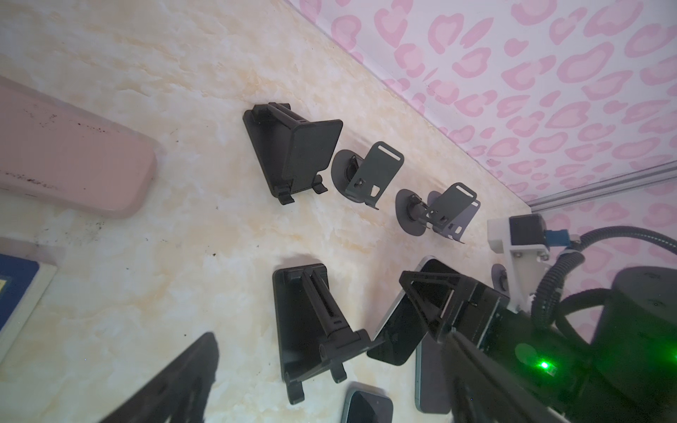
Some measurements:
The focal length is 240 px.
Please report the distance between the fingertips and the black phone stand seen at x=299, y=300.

193 mm

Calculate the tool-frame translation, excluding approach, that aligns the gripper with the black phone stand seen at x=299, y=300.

left by 32 mm; down by 125 mm

